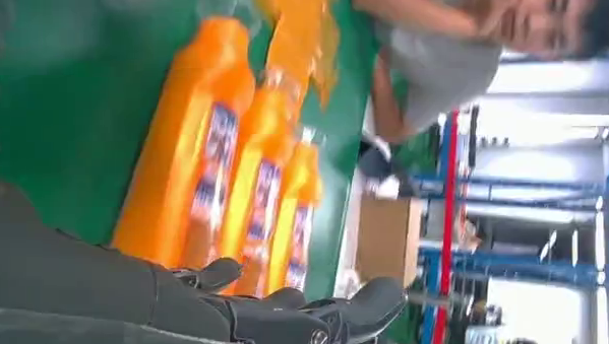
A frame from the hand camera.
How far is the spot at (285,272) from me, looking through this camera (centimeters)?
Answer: about 50.0 centimeters
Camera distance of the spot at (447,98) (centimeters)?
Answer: about 101.3 centimeters
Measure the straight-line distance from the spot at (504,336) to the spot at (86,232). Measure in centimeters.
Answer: about 315.3 centimeters
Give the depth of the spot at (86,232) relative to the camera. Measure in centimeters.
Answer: about 32.7 centimeters
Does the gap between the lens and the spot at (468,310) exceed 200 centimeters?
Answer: yes
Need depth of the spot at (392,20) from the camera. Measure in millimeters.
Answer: about 878 millimeters
